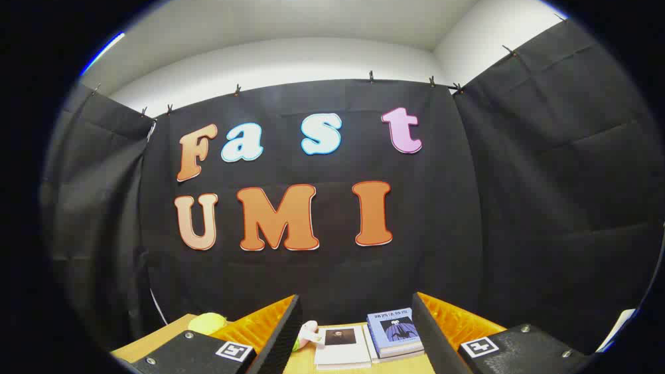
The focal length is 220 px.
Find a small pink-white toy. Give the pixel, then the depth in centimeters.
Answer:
(307,334), 51.3 centimeters

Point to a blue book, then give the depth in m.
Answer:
(395,332), 0.467 m

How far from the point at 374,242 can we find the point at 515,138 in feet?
2.860

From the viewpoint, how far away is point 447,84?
1.188 meters

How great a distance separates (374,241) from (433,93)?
104.0 centimetres

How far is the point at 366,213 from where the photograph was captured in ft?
2.984

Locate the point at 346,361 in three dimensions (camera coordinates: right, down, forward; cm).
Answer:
(2.1, 55.1, 41.2)

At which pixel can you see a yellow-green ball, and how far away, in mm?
(208, 323), 561 mm

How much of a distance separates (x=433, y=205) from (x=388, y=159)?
32.3 cm

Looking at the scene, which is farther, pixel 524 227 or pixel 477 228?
pixel 477 228

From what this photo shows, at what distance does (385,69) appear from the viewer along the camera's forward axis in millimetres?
1360

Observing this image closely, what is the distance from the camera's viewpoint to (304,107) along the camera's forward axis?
1072mm

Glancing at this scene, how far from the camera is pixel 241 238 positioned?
2.928 ft

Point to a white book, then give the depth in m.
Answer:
(342,345), 0.505 m

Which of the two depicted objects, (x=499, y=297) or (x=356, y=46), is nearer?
(x=499, y=297)

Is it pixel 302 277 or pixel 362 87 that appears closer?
pixel 302 277

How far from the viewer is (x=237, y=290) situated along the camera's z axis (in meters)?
0.835

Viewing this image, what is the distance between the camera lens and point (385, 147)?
99.3 cm

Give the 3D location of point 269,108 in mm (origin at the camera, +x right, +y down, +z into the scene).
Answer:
(-346, -489, 1080)

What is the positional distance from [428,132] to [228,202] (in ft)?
3.465

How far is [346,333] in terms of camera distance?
1.925ft
